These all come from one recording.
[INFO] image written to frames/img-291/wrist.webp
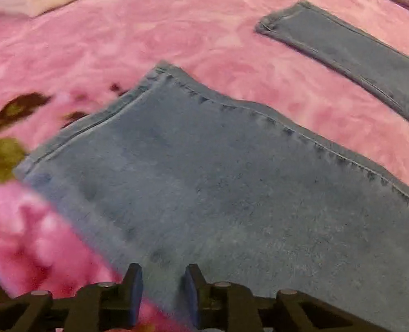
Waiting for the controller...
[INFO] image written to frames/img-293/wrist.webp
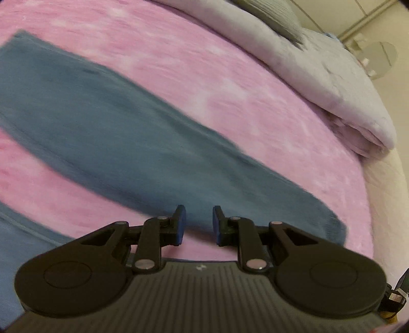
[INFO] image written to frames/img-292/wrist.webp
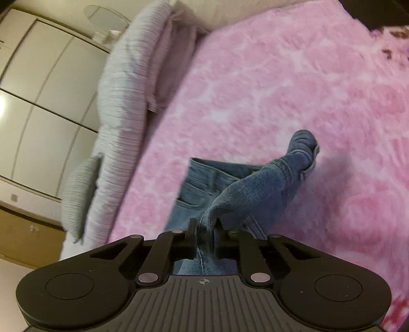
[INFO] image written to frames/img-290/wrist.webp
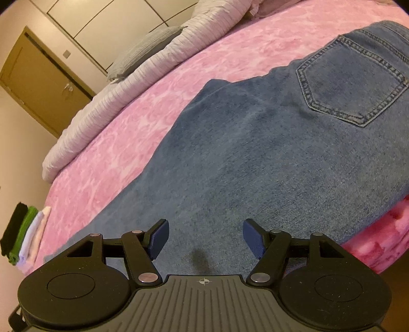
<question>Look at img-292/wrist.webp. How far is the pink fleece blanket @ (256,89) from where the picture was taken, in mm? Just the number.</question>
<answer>382</answer>
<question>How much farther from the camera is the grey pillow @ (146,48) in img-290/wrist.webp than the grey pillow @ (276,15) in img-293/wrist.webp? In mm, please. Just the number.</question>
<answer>246</answer>
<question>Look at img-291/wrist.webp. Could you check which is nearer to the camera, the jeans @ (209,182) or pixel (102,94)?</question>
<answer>jeans @ (209,182)</answer>
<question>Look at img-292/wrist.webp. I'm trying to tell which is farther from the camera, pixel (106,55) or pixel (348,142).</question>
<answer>pixel (106,55)</answer>
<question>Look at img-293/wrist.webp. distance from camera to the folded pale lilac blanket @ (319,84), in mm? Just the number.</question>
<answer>525</answer>
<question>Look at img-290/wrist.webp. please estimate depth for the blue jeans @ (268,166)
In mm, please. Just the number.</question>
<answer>172</answer>
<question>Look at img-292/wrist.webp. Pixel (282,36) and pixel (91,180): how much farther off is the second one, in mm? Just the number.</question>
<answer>396</answer>
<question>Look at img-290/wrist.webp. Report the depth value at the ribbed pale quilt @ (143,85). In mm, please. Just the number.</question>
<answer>707</answer>
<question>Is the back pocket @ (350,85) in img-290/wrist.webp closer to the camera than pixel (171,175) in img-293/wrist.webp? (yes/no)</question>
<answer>yes</answer>
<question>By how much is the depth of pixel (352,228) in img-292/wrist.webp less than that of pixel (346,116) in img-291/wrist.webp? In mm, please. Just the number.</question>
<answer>87</answer>
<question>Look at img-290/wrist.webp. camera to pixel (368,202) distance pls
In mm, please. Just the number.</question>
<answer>100</answer>
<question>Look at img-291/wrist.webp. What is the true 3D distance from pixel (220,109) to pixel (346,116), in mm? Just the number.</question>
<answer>125</answer>
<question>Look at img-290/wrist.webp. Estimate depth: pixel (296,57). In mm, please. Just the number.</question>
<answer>291</answer>
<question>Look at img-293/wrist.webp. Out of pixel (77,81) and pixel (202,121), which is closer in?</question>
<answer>pixel (77,81)</answer>
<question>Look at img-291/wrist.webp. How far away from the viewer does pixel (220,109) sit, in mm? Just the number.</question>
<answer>245</answer>
